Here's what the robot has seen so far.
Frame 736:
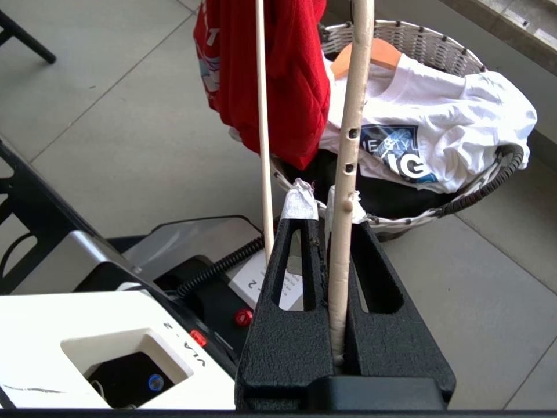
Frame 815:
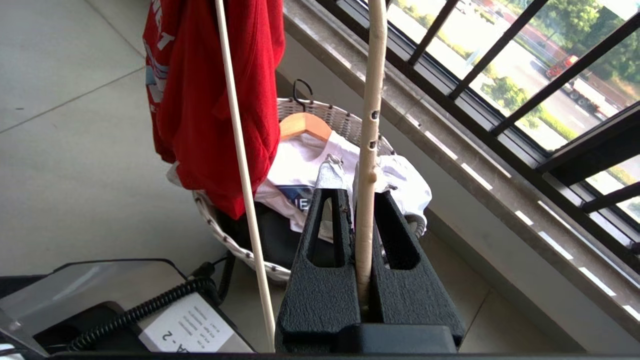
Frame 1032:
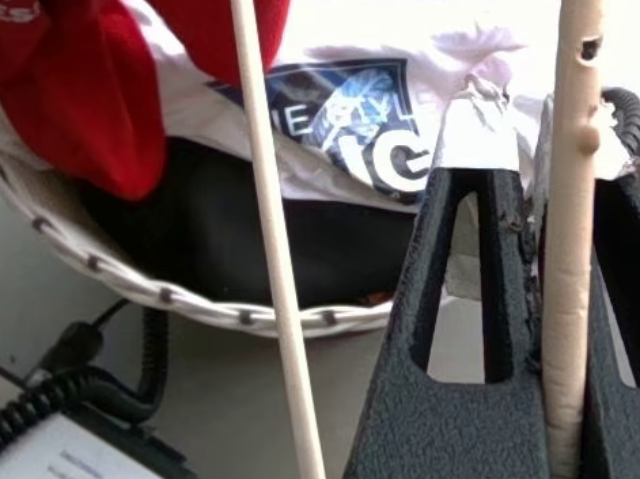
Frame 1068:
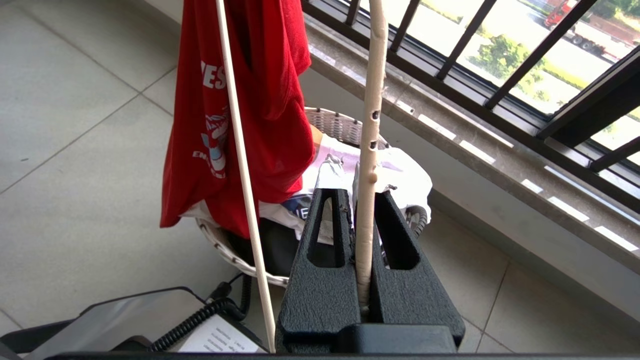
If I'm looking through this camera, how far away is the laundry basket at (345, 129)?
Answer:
About 66.8 cm from the camera.
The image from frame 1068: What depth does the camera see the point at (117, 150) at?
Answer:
Around 90.9 cm.
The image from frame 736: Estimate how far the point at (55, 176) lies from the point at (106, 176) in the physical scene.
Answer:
Roughly 14.0 cm in a straight line.
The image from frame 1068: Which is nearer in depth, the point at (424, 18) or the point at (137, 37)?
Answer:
Looks like the point at (424, 18).
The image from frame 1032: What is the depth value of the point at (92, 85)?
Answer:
It's 49.2 cm away.
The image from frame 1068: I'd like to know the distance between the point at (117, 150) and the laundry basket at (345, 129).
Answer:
Close to 67.1 cm.
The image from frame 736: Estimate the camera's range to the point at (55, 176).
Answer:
98.6 cm or so.
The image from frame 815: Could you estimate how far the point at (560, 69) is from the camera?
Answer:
Estimated at 62.4 cm.
